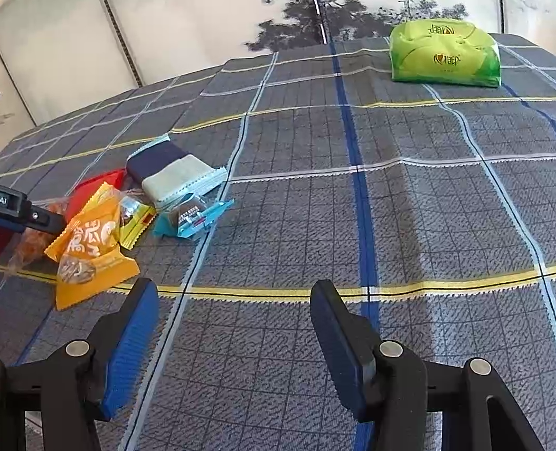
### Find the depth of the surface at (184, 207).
8.0 inches

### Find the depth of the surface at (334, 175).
9.4 inches

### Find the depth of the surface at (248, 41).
25.9 inches

